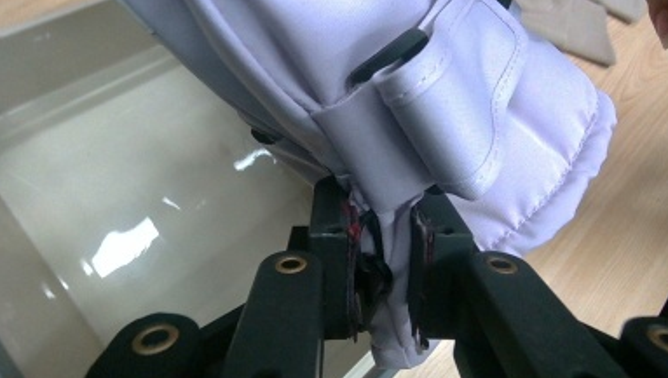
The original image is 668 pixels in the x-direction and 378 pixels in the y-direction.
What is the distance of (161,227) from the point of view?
23.5 cm

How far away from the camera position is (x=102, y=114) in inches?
10.04

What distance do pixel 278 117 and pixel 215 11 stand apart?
0.078ft

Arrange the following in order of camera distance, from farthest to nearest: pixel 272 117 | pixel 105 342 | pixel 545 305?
pixel 105 342, pixel 272 117, pixel 545 305

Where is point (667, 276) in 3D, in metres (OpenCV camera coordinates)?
(0.270, 0.071, 0.301)

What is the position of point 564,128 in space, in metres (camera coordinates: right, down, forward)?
(0.069, -0.018, 0.112)

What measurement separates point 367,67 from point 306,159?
31 millimetres

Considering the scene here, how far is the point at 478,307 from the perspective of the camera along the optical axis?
0.221 ft

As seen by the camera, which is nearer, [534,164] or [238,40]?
[238,40]

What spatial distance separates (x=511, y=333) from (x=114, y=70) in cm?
29.8

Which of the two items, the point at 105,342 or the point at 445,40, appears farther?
the point at 105,342

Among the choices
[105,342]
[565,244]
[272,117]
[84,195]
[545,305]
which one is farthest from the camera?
[565,244]

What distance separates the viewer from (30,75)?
0.773 ft

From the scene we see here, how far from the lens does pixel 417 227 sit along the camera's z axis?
0.083 metres

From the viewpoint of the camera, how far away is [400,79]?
7.0 cm

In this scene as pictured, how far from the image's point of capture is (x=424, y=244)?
0.079m

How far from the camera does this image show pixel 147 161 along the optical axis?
0.249 meters

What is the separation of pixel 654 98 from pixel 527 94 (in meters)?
0.389

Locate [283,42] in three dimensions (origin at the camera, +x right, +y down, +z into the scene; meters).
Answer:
(-0.010, -0.028, 0.072)

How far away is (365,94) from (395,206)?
0.086 feet

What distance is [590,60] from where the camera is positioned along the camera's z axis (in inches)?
15.09

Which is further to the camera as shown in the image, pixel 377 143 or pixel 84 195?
pixel 84 195

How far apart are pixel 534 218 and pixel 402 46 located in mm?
65
